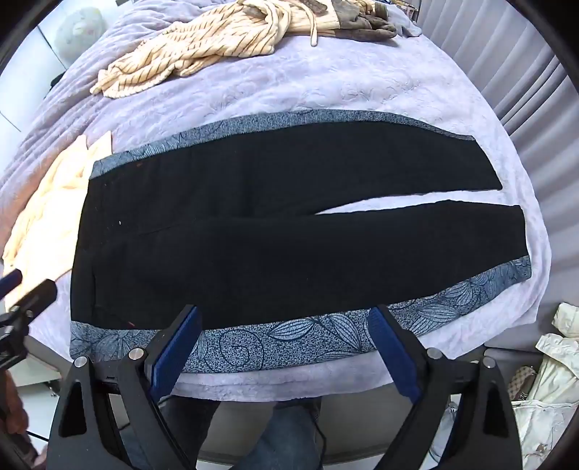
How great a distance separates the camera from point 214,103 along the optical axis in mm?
338

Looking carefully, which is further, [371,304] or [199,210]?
[199,210]

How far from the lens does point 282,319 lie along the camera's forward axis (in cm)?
23.1

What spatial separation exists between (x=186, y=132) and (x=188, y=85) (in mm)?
168

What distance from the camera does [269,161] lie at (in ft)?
0.962

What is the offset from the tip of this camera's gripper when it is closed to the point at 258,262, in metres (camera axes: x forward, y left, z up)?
(0.105, 0.029, 0.018)

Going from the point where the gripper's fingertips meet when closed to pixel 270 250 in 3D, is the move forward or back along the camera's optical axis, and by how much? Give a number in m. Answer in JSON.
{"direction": "forward", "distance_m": 0.104}

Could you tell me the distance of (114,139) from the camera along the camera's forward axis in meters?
0.335

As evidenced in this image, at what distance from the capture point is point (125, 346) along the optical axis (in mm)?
228

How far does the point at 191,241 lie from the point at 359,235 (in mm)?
192

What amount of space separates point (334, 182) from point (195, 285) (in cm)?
21.7

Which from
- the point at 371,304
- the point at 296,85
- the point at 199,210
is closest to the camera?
the point at 371,304

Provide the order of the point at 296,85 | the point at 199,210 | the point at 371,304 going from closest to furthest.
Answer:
the point at 371,304 → the point at 199,210 → the point at 296,85

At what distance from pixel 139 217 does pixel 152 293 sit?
0.120 meters

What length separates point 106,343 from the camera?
22.3 centimetres

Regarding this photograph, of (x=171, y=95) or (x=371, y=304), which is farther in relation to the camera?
(x=171, y=95)

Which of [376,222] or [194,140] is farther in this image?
[194,140]

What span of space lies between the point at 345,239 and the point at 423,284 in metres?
0.115

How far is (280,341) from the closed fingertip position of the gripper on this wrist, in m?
0.120

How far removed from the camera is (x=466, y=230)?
0.793 ft

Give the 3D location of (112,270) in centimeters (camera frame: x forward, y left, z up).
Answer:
(25.3, 25.4, -3.8)

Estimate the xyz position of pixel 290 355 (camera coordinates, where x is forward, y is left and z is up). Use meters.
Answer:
(0.225, -0.006, -0.122)

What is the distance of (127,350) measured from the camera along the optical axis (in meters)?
0.225

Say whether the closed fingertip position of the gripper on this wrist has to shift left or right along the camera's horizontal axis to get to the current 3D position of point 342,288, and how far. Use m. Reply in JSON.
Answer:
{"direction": "right", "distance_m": 0.060}

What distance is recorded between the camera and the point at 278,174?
0.288 meters

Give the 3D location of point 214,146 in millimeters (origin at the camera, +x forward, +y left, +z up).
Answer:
(306, 109, 152)

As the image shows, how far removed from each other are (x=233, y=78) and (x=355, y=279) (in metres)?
0.444
